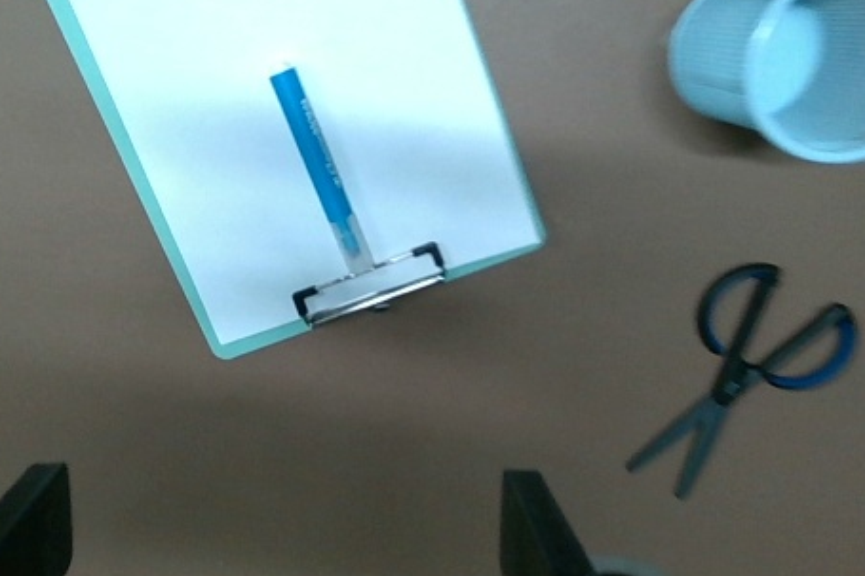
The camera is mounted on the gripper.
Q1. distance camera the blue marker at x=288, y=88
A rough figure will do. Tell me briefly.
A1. Depth: 42 cm.

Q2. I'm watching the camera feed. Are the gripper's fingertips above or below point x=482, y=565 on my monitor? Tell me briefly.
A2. In the picture, the gripper's fingertips are above point x=482, y=565.

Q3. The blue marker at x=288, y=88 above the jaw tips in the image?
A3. Yes.

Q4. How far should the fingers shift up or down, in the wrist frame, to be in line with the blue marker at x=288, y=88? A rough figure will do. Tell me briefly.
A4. Go 10 cm up.

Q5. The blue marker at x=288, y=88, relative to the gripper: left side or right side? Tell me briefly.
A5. The answer is left.

